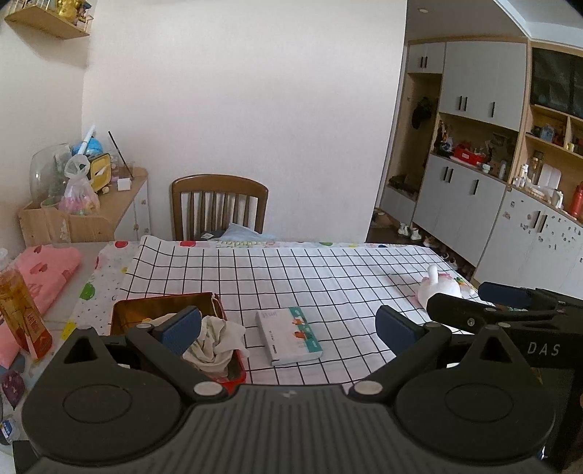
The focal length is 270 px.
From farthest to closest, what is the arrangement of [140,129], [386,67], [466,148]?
[466,148]
[386,67]
[140,129]

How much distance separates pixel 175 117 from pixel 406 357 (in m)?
1.300

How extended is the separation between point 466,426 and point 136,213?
1.108m

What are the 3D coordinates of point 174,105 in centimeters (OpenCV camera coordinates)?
(-52.0, -62.6, 104.9)

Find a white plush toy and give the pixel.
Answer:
(439, 290)

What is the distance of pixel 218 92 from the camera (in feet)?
3.548

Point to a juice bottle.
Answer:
(22,310)

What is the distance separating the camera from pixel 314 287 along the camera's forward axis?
1.973ft

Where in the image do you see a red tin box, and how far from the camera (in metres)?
(126, 310), 0.390 metres

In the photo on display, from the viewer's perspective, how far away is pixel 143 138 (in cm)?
107.0

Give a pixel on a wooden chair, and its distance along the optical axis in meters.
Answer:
(219, 206), 1.294 meters

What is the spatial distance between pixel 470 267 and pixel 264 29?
249.3 centimetres

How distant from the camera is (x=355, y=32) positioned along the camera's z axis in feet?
3.548

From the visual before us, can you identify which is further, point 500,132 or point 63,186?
point 500,132

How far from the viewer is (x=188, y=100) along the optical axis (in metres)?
1.058

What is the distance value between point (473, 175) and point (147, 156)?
250.3 centimetres

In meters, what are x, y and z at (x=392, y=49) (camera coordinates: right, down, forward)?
(0.586, -1.093, 1.173)

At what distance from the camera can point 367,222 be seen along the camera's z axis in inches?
65.99

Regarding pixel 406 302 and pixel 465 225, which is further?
pixel 465 225

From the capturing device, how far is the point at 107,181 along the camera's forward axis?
2.995ft

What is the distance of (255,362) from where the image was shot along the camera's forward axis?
1.310ft
